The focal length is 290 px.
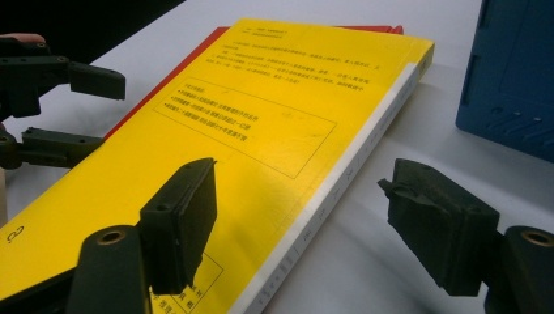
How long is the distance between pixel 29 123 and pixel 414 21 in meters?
0.384

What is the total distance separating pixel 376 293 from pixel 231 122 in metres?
0.105

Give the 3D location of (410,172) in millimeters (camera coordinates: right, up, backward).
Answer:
(40, -4, -84)

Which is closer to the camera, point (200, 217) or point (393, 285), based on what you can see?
point (200, 217)

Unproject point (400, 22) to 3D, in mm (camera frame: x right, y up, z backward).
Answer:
(92, 100, -209)

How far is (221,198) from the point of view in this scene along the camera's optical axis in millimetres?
115

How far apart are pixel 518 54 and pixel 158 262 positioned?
0.129 meters

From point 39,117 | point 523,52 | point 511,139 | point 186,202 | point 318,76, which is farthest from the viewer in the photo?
point 39,117

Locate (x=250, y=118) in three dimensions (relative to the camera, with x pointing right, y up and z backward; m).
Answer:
(-0.014, 0.021, -0.151)

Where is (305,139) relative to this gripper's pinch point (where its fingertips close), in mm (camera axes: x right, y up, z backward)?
(4, 15, -19)

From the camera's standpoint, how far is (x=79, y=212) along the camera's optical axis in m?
0.142

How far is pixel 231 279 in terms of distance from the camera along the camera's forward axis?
0.339 ft

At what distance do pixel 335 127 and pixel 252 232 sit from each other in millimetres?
59

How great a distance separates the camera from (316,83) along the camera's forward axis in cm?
15.2

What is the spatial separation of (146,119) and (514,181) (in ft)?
0.632

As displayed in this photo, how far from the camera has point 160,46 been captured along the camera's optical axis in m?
0.327

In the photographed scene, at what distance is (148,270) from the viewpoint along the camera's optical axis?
6.3 cm

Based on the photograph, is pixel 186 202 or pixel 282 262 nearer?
pixel 186 202

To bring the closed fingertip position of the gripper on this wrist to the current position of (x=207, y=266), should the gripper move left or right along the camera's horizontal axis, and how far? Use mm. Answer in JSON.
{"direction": "left", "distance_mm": 36}

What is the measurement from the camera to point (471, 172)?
0.404ft

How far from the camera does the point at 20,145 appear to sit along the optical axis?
16.6cm

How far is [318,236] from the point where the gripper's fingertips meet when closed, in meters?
0.033

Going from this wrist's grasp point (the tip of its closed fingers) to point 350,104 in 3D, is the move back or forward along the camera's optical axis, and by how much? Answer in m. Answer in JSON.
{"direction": "forward", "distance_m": 0.024}

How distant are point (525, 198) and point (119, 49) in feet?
1.380

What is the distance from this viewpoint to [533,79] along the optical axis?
9.9cm

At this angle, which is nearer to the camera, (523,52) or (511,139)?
(523,52)

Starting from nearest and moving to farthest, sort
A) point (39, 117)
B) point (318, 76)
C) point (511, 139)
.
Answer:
point (511, 139)
point (318, 76)
point (39, 117)
